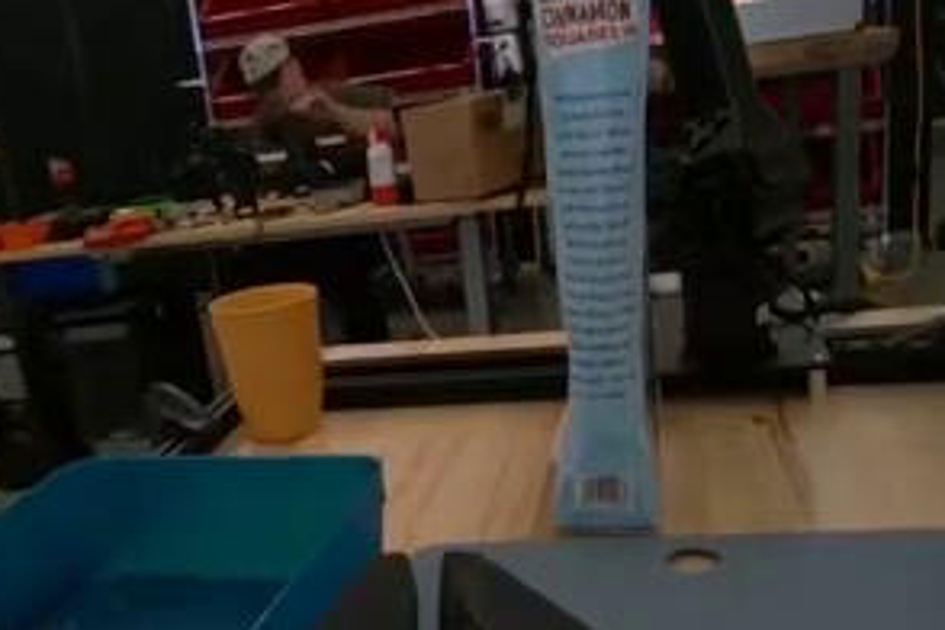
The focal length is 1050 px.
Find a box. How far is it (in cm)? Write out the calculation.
Pixel: (464, 133)
Endpoints: (457, 99), (477, 197)
Apparent span = sqrt((477 - 457)**2 + (197 - 99)**2) = 100 px
Actual span ~ 25.2 cm
Distance from the camera = focal length * actual span / apparent span = 1050 * 25.2 / 100 = 264.6 cm
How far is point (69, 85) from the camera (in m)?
4.721
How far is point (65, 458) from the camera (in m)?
3.245
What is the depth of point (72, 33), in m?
4.689
